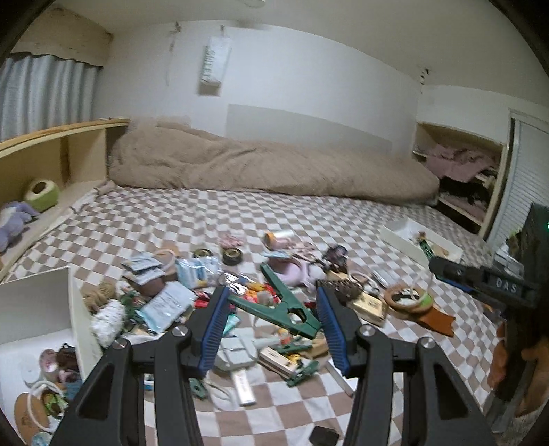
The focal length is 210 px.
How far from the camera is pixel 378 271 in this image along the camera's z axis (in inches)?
20.34

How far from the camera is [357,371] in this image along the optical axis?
0.060 m

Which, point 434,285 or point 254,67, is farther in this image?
point 254,67

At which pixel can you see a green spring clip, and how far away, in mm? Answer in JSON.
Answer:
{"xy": [283, 310], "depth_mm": 109}

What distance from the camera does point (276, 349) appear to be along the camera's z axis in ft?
0.923

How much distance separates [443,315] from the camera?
1.084 ft

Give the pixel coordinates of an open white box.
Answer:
[78,310]

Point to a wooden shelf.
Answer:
(65, 154)

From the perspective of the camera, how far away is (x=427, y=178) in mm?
1107

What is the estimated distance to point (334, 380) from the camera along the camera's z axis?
242mm

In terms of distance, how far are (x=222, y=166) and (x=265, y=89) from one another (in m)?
0.559

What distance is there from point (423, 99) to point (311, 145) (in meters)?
1.066

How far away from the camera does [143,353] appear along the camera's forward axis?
0.060 meters

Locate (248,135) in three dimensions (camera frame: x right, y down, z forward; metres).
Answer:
(-0.148, -0.506, 1.151)

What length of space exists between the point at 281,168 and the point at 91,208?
2.715ft

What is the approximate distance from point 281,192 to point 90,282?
83.2 centimetres

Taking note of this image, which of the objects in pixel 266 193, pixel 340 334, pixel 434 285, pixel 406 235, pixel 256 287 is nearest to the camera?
pixel 340 334

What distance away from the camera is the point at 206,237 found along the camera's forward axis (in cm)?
56.0

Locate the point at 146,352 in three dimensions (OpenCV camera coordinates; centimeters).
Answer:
(-5.0, 5.0, 6.0)

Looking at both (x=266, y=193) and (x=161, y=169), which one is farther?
(x=266, y=193)

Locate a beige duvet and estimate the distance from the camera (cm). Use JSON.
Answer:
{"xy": [267, 168], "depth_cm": 97.4}
